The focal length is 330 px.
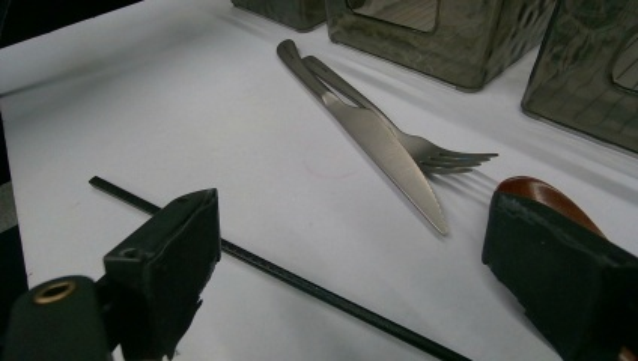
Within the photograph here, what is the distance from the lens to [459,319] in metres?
0.124

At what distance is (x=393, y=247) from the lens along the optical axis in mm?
149

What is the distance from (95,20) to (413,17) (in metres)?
0.466

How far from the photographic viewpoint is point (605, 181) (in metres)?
0.155

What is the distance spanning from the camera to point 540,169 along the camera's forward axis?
0.542 feet

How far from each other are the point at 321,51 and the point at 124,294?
267 mm

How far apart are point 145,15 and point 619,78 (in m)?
0.501

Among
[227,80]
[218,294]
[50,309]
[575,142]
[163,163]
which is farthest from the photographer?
[227,80]

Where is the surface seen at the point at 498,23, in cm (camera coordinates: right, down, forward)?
(10.4, -9.0, 18.7)

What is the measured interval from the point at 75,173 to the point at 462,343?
253 mm

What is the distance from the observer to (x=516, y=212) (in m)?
0.078

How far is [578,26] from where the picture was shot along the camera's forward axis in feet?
0.501

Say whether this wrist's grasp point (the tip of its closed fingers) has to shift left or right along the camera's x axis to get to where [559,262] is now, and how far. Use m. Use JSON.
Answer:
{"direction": "right", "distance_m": 0.040}

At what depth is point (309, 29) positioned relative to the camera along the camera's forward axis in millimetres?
320

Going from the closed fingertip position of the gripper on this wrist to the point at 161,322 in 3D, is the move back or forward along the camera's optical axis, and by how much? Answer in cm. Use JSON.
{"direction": "back", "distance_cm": 4.9}

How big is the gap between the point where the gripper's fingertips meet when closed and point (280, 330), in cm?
6.3

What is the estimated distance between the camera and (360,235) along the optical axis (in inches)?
6.16

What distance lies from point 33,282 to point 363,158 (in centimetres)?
18.6

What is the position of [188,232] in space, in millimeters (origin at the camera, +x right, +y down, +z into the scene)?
(-29, 12, 73)

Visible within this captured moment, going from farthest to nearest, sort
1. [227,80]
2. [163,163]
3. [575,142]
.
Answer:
[227,80] → [163,163] → [575,142]

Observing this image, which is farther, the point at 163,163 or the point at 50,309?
the point at 163,163

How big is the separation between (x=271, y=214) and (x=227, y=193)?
0.109 feet

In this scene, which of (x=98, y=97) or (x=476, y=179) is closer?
(x=476, y=179)

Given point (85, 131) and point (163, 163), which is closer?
point (163, 163)

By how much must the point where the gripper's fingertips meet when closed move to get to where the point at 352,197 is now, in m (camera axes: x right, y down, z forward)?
(0.009, 0.003, 0.060)

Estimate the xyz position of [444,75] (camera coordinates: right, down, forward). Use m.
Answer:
(0.086, -0.071, 0.223)

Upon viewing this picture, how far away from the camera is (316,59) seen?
27.2 cm
